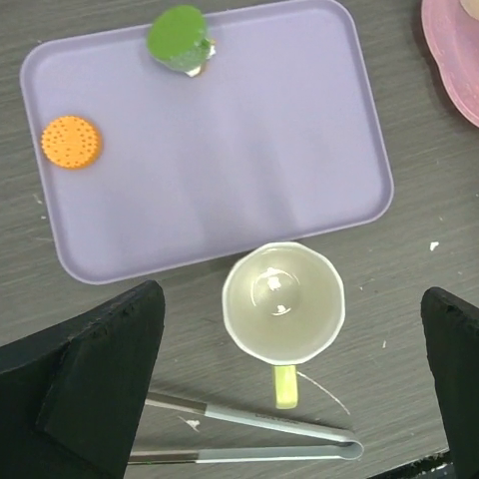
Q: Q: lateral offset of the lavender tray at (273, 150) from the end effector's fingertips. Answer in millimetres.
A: Left 19 millimetres
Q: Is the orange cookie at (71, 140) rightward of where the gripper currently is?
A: No
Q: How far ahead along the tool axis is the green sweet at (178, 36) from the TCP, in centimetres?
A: 28.4 centimetres
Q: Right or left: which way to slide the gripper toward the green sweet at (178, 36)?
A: Left
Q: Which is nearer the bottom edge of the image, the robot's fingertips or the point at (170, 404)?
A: The point at (170, 404)
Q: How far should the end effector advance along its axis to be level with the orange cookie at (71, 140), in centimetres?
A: 22.7 centimetres
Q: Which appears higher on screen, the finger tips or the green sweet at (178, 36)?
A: The green sweet at (178, 36)
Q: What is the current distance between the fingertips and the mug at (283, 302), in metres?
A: 0.248 metres
